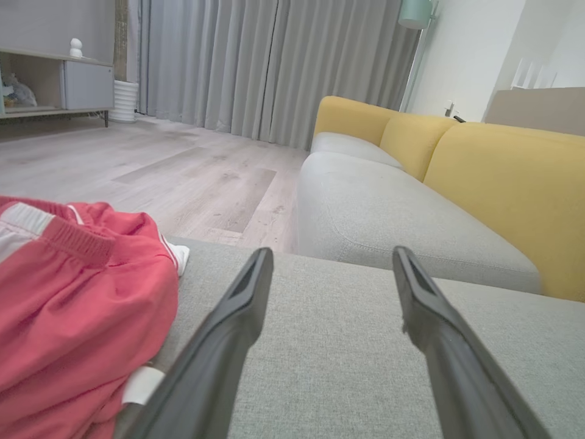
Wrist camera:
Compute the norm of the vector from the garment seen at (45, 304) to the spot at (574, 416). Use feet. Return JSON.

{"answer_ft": 1.3}

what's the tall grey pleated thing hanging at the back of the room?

It's a set of curtains.

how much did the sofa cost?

Can't tell from the photo.

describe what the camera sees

A gripper is over a grey fabric surface with a red and white garment on the left, and behind it are a grey and yellow sofa, a wood-look floor, a low cabinet and grey curtains.

